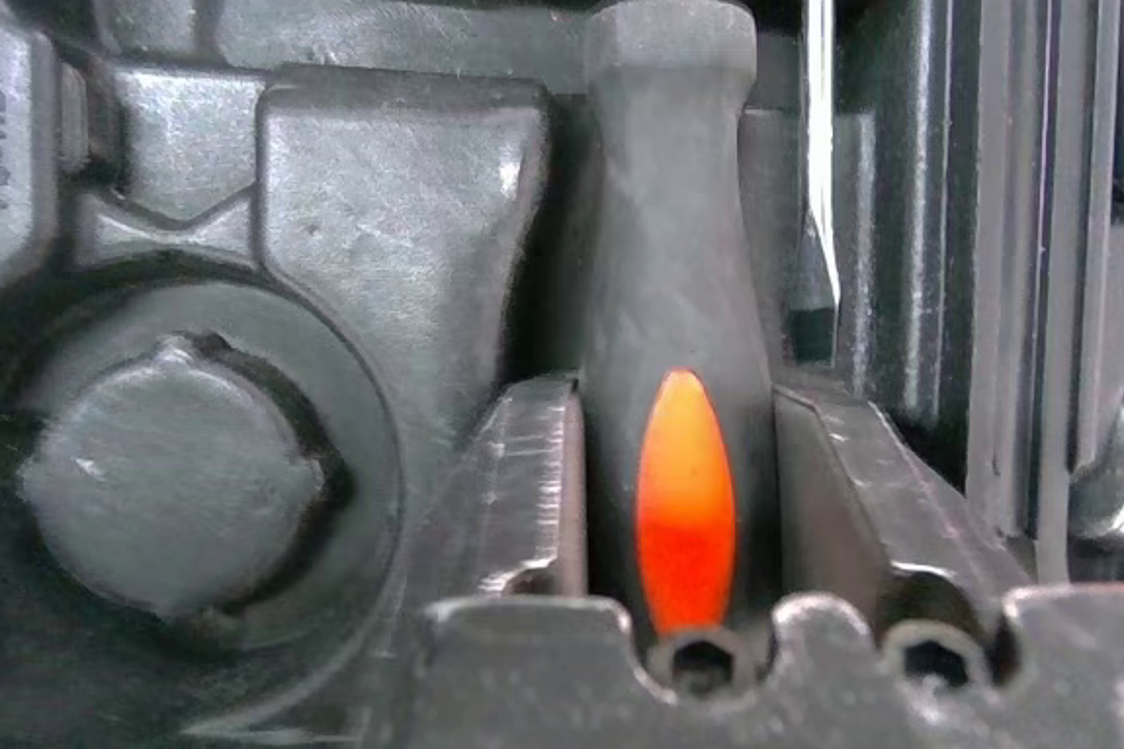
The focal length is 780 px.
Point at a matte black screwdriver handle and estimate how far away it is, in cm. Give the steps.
Location: (671, 57)
Edges: (589, 315), (757, 307)
Span in pixels = √((757 - 589)² + (315 - 307)²) = 168 px
Actual span ≈ 1.8 cm
Distance from the camera = focal length × actual span / span in pixels = 780 × 1.8 / 168 = 8.4 cm
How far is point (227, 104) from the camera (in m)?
0.09
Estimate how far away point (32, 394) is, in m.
0.09
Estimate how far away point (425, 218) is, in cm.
8.7
